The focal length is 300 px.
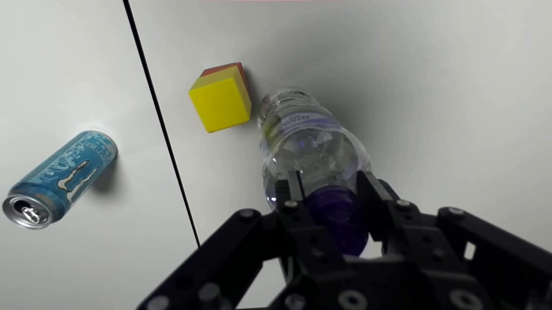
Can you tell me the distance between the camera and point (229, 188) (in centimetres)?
54.4

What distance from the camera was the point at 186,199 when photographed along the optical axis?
56.4cm

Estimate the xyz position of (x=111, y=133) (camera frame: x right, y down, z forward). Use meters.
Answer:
(-0.263, -0.035, 0.484)

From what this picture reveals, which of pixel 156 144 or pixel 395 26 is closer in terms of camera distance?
pixel 395 26

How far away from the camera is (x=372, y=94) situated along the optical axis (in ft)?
1.491

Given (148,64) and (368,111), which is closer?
(148,64)

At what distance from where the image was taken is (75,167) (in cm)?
40.2

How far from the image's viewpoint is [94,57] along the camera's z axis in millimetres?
423

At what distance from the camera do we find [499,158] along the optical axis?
0.517 m

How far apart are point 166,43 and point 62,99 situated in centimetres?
19.4

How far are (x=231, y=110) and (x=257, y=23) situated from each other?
16.5 centimetres

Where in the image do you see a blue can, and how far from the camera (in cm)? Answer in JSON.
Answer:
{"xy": [64, 176], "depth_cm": 38.2}

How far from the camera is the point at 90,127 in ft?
1.570

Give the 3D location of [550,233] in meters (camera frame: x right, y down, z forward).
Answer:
(0.573, 0.162, 0.609)

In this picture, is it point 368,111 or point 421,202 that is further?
point 421,202

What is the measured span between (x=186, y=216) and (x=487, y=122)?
55.6 centimetres

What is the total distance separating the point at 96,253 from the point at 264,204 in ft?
1.267

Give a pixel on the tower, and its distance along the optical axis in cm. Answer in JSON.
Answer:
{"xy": [221, 103], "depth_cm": 30.2}

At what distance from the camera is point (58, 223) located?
58.8cm
